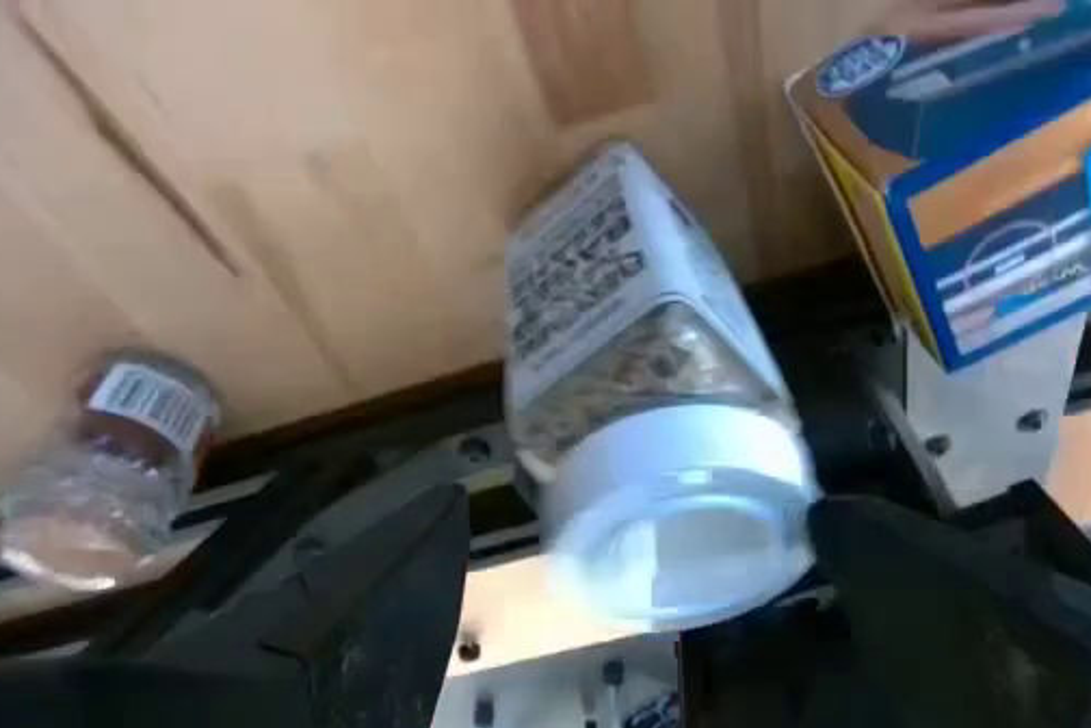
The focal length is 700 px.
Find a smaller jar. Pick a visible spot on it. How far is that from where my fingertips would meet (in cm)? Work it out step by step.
Where the fingertips would meet: at (655, 513), depth: about 10.9 cm
Smaller jar: at (98, 469), depth: about 17.7 cm
Forward = object depth - fingertip depth = 17.7 - 10.9 = 6.8 cm
Right of the fingertips: about -13.5 cm
Down from the fingertips: about 0.1 cm
Distance = sqrt(forward^2 + right^2 + down^2) = sqrt(6.8^2 + (-13.5)^2 + 0.1^2) = 15.1 cm
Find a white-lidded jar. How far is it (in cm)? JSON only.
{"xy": [652, 423], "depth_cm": 10.8}
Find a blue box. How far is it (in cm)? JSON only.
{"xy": [1027, 161], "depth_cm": 12.6}
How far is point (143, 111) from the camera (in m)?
0.16
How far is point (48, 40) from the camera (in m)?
0.15
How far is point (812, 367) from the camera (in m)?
0.17
